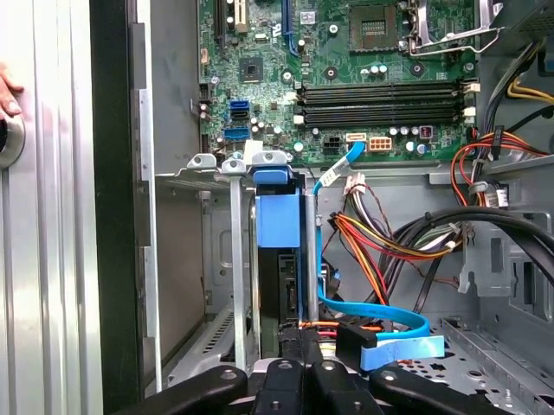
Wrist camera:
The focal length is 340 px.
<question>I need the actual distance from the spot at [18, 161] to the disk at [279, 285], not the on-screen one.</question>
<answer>0.332 meters.</answer>
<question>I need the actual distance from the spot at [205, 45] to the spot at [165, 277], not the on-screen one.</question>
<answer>0.216 meters.</answer>
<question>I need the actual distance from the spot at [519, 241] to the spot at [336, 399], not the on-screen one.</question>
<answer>0.183 meters.</answer>
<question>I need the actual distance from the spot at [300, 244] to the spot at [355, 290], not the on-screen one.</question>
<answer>0.164 meters.</answer>
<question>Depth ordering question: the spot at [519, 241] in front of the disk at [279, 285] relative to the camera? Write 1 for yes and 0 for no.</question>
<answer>0</answer>
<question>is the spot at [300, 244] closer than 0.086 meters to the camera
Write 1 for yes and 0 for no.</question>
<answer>0</answer>
